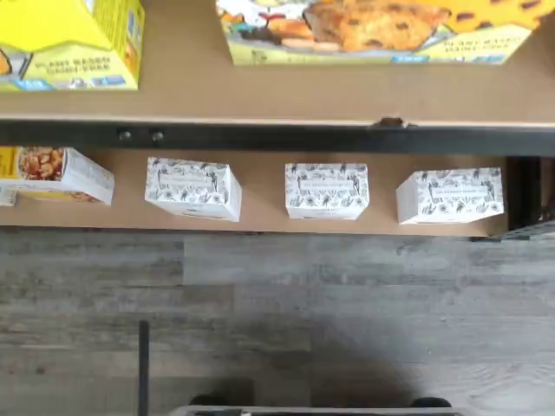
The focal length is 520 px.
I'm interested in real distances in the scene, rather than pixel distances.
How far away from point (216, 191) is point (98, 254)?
0.38m

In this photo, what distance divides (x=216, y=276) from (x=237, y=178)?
200 millimetres

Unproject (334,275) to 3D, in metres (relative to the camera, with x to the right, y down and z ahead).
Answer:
(0.094, 0.110, 0.995)

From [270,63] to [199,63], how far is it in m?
0.04

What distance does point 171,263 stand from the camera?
39.86 inches

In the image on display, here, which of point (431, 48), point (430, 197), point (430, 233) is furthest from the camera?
point (430, 233)

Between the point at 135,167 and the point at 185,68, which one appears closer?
the point at 185,68

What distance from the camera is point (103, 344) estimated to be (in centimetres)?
100.3

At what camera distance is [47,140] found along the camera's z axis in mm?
348

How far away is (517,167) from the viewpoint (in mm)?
893

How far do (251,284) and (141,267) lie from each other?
0.711ft

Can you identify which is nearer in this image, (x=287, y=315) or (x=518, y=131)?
(x=518, y=131)

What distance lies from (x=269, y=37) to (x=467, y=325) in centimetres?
84.4

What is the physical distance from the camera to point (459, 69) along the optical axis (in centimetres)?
29.6

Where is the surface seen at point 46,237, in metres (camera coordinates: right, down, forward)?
(-0.466, 0.040, 1.028)

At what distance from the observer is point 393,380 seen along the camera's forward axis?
97.6 centimetres

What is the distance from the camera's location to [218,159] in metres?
0.95

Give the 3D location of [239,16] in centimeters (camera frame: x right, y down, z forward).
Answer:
(-2.1, -9.4, 24.4)

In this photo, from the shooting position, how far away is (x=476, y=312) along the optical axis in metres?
0.98

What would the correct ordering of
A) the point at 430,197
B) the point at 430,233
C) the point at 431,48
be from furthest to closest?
the point at 430,233 > the point at 430,197 > the point at 431,48

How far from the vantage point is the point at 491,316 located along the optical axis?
38.41 inches

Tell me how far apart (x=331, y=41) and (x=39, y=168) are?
63.0cm

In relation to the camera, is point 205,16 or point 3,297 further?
point 3,297
